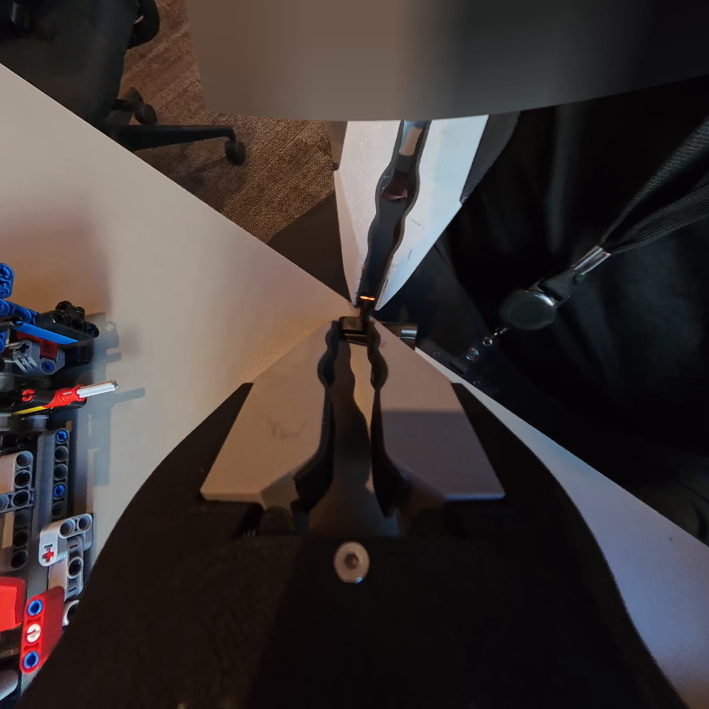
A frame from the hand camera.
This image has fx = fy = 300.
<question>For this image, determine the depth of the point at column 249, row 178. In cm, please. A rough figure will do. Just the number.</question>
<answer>107</answer>
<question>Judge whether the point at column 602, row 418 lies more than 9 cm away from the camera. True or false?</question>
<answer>true</answer>
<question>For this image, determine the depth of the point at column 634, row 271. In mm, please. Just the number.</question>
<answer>150</answer>
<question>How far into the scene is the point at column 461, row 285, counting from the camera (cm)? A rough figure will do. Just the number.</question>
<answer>21</answer>
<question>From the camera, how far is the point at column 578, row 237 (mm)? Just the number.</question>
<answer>162</answer>
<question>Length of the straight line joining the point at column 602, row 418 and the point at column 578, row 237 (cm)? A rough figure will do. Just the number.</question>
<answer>13</answer>
